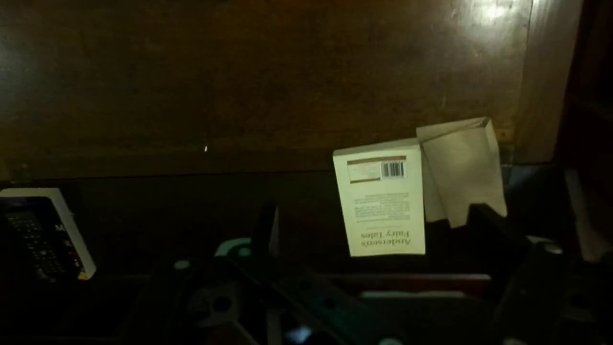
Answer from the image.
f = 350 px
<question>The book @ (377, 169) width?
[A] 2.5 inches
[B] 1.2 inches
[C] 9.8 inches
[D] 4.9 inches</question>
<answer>[D] 4.9 inches</answer>
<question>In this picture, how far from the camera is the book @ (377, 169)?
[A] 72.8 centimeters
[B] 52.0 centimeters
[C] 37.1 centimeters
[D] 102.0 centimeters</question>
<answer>[B] 52.0 centimeters</answer>
